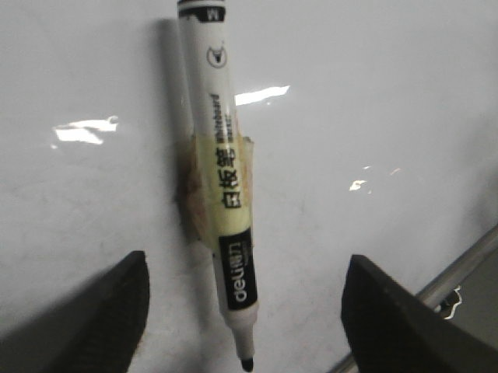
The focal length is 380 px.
**Looking at the wrist camera feed, what's the up/down separation between the pen and the gripper's pointing line in cm? Positive means up.**
3.2

**How far in front of the end effector tip, along its axis, is the pen in cm?**
2.1

**Lateral shift needed to align the end effector with the pen in cm? Positive means right.**
-0.8

